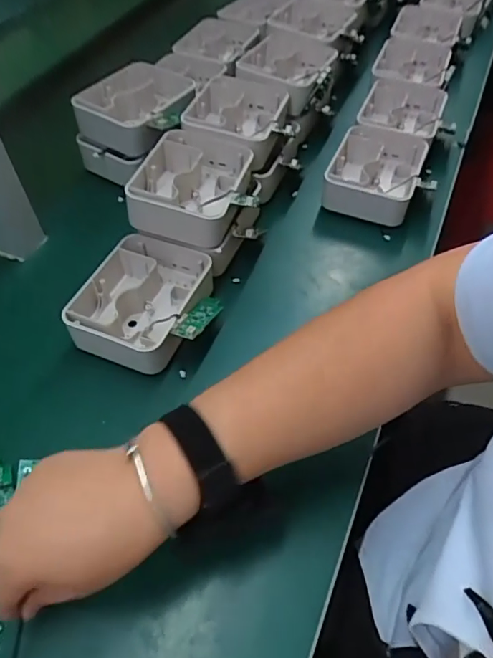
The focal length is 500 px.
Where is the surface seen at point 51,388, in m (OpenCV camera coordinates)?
(-0.192, 0.058, 0.493)

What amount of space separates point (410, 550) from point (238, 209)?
1.101 ft

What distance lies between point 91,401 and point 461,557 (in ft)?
1.159

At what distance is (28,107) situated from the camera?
122.8cm

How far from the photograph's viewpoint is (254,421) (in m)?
0.297

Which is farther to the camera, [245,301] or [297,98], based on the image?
[297,98]

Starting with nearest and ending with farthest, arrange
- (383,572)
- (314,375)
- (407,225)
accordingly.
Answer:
(314,375) < (383,572) < (407,225)

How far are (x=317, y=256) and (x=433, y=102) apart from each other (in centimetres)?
30.2

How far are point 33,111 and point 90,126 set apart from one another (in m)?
0.814

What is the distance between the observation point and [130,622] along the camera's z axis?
1.265ft

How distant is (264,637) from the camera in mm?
389

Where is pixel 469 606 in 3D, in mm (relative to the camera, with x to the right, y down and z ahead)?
(106, 132, 238)

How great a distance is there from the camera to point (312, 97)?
1.995 feet

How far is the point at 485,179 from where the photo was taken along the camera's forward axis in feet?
4.060

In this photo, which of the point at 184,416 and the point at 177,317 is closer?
the point at 184,416

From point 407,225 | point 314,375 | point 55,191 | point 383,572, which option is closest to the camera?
point 314,375

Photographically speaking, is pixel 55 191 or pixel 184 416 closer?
pixel 184 416

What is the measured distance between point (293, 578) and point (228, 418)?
18.2cm

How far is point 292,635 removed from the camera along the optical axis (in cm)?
38.8

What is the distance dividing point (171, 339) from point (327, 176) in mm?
260

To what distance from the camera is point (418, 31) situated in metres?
0.772

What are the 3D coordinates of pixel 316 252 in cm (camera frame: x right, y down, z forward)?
(7.5, -8.2, 53.9)

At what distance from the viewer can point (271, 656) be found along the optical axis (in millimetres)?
385
